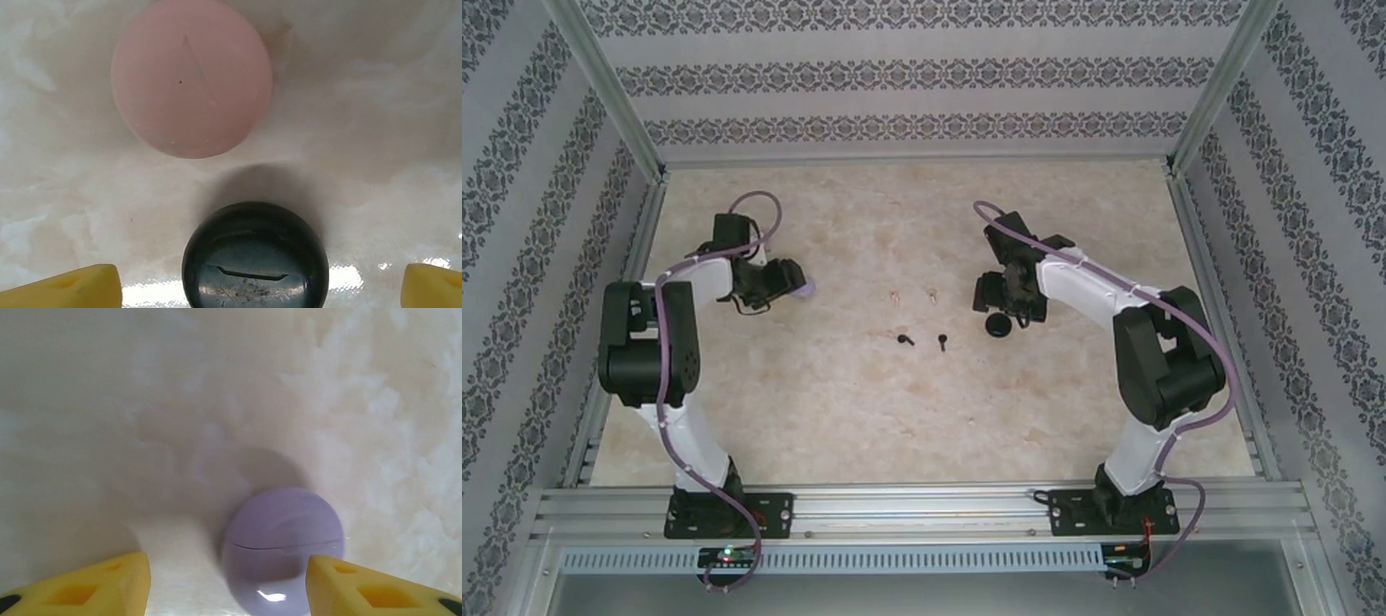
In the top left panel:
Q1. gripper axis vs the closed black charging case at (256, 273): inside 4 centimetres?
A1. yes

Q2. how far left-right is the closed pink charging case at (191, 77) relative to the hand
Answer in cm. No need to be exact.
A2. The lateral move that lines the hand up with the closed pink charging case at (191, 77) is 2 centimetres left.

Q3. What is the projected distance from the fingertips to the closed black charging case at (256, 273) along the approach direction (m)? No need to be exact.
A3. To be level with the closed black charging case at (256, 273), the gripper must still advance 0.02 metres.

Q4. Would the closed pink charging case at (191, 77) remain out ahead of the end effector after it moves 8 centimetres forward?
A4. no

